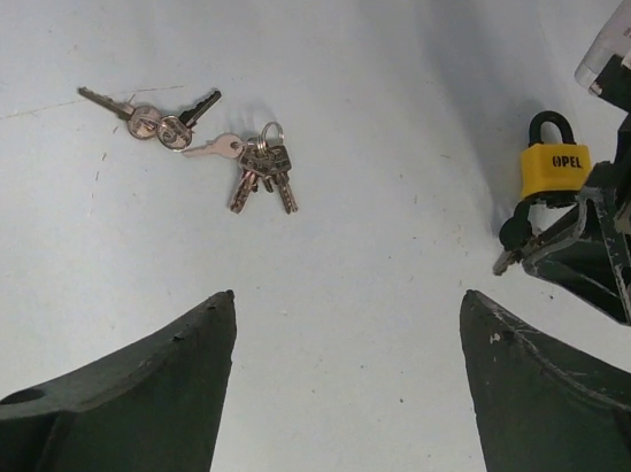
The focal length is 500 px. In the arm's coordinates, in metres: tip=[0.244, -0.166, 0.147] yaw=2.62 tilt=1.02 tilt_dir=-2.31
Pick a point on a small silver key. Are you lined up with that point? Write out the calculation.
Small silver key: pixel (143, 116)
Where the gripper would land, going straight down: (267, 300)
Gap right in the image ≈ -0.071 m
Gap up in the image ≈ 0.099 m
Image right, in the arm's axes = (cos(yaw), sin(yaw)) = (cos(2.62), sin(2.62)) = (-0.867, 0.498)
Image up, in the arm's axes = (-sin(yaw), cos(yaw)) = (-0.498, -0.867)
Move = gap right × image right + gap up × image up = -0.071 × (-0.867, 0.498) + 0.099 × (-0.498, -0.867) = (0.012, -0.121) m
New position = tip + move = (0.244, -0.166) + (0.012, -0.121) = (0.256, -0.287) m
Distance to move = √(0.012² + (-0.121)²) = 0.122 m
Lined up (within 0.02 m)? 0.122 ≥ 0.02, so no
